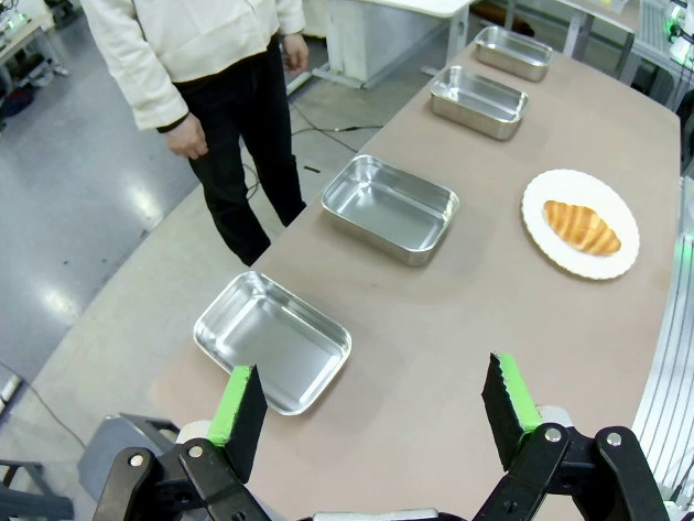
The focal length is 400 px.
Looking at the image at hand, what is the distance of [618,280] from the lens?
1.766 ft

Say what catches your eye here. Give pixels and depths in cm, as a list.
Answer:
- end container (271, 340): 52.7 cm
- bread (581, 227): 55.2 cm

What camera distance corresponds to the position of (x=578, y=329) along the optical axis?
19.84 inches

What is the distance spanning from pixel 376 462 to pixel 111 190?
2182 millimetres

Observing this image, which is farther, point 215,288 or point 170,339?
point 215,288

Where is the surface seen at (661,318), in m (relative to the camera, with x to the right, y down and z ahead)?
(0.507, 0.092, 0.497)

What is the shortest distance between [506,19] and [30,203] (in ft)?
11.070

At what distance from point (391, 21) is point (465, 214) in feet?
6.699

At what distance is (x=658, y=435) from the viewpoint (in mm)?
522

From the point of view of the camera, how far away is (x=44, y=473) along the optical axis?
1207mm

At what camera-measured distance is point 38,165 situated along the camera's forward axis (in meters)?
2.224

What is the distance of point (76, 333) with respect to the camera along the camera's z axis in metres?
1.561

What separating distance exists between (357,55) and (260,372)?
214.4cm

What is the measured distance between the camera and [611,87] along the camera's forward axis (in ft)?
2.641

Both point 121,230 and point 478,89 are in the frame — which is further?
point 121,230

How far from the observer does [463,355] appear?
50.2 centimetres

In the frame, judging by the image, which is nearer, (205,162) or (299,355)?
(299,355)

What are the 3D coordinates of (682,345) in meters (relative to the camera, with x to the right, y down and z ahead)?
(0.701, 0.175, 0.609)
